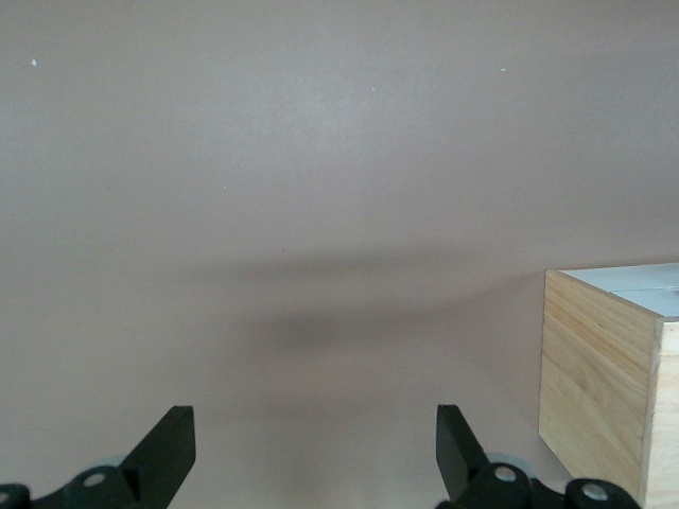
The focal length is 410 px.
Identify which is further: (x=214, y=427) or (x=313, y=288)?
(x=214, y=427)

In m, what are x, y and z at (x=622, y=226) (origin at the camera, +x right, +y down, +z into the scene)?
(0.378, -0.044, 0.551)

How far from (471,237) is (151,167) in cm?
42.1

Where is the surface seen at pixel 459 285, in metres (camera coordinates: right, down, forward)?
(0.159, 0.036, 0.560)

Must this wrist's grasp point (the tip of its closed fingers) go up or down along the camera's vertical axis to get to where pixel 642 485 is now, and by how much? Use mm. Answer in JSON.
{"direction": "down", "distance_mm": 160}

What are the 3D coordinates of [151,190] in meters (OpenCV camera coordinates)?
(-0.243, -0.087, 0.518)

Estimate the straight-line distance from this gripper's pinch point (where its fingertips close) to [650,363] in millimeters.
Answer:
372

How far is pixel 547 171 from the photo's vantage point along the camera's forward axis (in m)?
0.532

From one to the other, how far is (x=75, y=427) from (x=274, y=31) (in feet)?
1.974

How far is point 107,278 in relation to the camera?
0.539 meters

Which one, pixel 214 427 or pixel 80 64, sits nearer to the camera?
pixel 80 64

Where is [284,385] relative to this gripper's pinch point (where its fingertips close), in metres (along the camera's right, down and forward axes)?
(-0.072, 0.116, 0.415)

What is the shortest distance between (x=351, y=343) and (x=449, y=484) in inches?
17.37

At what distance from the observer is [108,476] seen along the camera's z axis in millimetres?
106

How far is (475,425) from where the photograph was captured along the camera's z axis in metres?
0.603

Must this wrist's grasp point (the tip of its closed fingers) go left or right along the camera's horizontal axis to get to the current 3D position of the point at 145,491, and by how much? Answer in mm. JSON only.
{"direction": "left", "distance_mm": 47}

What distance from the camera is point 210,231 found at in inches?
20.92

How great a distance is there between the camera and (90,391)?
572 millimetres

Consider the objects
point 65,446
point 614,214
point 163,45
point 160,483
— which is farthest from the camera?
point 65,446

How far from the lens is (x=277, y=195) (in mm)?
525

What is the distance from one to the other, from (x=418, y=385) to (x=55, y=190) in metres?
0.546

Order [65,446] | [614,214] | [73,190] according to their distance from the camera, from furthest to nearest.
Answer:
[65,446]
[614,214]
[73,190]

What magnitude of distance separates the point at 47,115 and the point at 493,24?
55.2cm

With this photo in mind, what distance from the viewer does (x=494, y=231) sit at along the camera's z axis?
0.546 meters

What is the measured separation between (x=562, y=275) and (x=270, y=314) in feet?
1.278

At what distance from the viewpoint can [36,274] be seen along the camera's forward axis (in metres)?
0.535

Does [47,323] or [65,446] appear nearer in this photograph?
[47,323]
